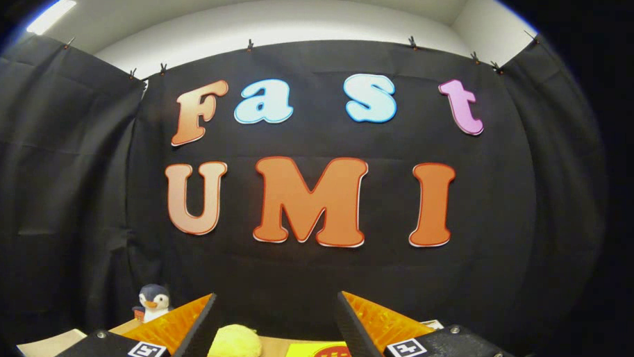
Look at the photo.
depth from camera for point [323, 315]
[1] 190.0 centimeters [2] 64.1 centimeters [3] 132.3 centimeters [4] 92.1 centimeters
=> 2
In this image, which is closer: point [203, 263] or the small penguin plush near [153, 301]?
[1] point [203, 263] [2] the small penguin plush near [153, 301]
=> 2
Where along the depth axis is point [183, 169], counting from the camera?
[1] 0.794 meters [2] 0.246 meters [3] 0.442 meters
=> 1
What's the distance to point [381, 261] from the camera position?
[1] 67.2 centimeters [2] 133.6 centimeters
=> 1
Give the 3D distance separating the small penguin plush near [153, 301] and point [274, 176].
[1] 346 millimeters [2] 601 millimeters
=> 2
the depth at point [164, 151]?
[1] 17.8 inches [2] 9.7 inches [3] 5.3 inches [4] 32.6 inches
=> 4
